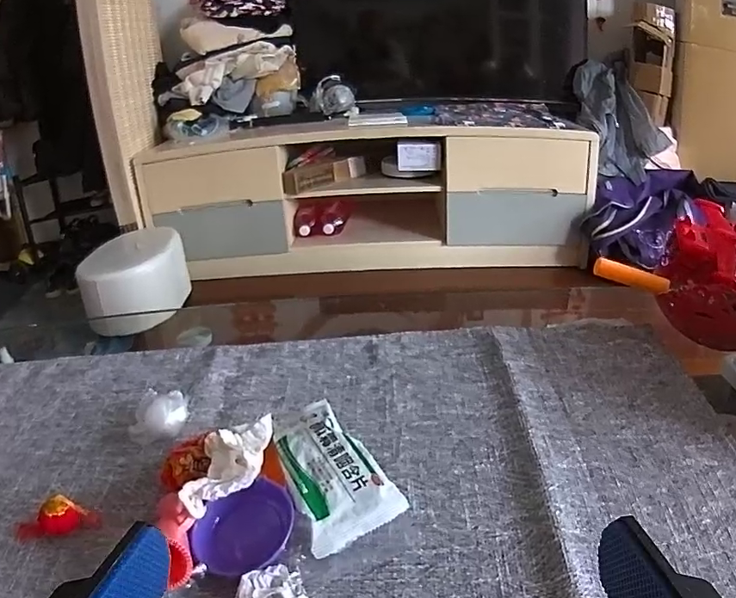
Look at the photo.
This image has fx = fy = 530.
Estimate the distance from the camera to the foil ball @ column 271, row 594. I need it in cm.
=> The depth is 27.8 cm.
Is the distance from the camera to the red basket @ column 729, row 286 greater than the distance to the spot at column 143, row 553? Yes or no?
=> yes
the depth at the spot at column 421, row 421? I need it in cm.
=> 45.3 cm from the camera.
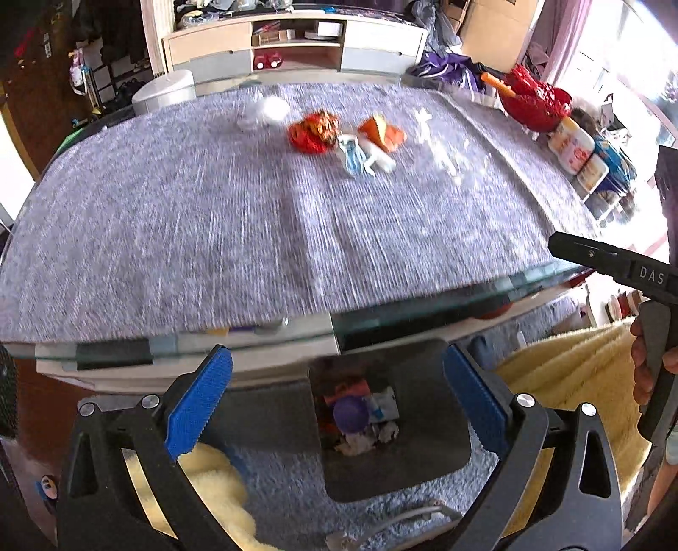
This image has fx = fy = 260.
Estimate the distance from the camera to the spot at column 448, row 432. I need it in cm.
=> The depth is 27.4 cm.
Is the distance from the camera to the orange packet @ column 382, row 134 greater than the distance to the purple lid @ column 350, row 416? Yes or no?
=> no
the depth at the spot at column 375, row 295? I need it in cm.
=> 17.8 cm from the camera.
